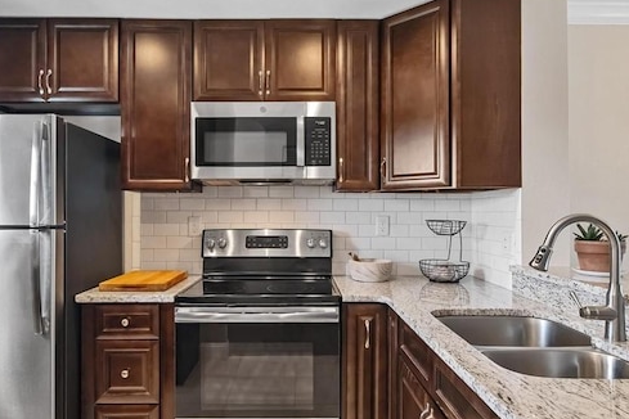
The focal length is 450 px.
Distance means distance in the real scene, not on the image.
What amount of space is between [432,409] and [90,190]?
5.78 feet

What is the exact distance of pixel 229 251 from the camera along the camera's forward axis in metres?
2.59

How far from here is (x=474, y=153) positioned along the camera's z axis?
206cm

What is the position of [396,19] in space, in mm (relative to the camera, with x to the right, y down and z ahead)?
(418, -969, 2279)

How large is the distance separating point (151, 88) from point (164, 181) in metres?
0.50

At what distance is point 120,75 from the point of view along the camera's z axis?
7.57 ft

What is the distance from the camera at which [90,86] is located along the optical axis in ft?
7.53

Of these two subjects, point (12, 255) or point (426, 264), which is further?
point (426, 264)

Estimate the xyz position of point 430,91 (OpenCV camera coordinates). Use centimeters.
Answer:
(55, -56, 214)

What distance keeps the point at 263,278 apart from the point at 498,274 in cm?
127

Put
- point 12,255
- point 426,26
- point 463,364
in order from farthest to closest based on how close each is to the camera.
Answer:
point 426,26
point 12,255
point 463,364

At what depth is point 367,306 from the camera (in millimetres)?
2065

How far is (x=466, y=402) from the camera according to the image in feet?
3.84

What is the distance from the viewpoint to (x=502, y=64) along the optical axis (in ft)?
6.79

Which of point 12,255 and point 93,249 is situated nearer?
point 12,255

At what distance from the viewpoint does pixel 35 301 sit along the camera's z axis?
1.80m

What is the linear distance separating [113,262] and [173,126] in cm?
83

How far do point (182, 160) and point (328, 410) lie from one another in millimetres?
1424

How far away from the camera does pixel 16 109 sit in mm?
2442

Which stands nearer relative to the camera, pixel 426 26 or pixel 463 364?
pixel 463 364

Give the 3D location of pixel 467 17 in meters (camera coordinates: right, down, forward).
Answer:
(0.70, -0.88, 2.06)

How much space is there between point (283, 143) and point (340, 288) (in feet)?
2.59

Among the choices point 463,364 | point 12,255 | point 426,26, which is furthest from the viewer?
point 426,26
